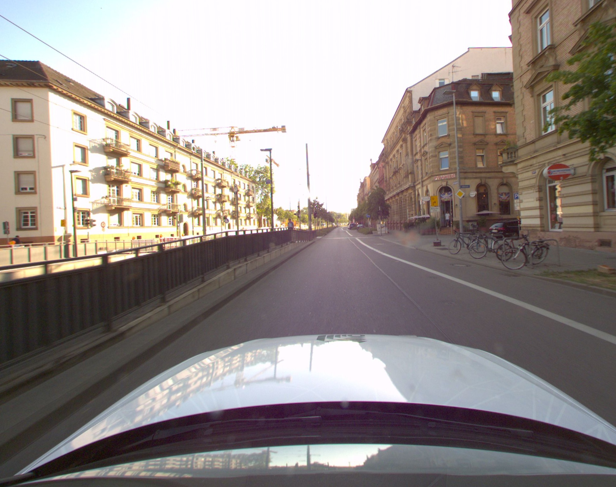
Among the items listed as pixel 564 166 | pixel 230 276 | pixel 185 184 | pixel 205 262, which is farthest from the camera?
pixel 185 184

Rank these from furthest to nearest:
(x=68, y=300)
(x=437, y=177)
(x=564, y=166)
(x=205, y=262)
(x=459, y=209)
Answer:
1. (x=437, y=177)
2. (x=459, y=209)
3. (x=564, y=166)
4. (x=205, y=262)
5. (x=68, y=300)

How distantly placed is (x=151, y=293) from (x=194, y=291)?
1.08 meters

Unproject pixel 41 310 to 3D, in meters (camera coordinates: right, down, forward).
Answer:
(-2.56, 0.62, 3.20)

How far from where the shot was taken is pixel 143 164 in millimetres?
40480

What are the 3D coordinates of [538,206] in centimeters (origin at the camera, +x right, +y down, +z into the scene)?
(1167, -183, 1371)

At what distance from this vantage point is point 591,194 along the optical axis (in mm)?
10553

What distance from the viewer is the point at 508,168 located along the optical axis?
1561cm

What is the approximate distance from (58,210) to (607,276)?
123ft

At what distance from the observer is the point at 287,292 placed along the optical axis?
683cm

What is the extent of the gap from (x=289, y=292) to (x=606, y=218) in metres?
12.6

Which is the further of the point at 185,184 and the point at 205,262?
the point at 185,184

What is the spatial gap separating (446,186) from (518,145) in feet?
47.8

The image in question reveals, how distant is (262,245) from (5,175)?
30.5 m

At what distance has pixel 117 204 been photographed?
120 feet

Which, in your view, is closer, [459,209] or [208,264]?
[208,264]

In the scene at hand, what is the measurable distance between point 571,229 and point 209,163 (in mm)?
58636

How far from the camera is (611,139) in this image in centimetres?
616

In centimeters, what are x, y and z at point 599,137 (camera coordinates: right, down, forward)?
(724, -257, 645)

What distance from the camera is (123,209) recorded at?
3682cm

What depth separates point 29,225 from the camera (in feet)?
94.6

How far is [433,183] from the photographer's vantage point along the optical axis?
98.0 ft

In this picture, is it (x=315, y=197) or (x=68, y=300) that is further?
(x=315, y=197)
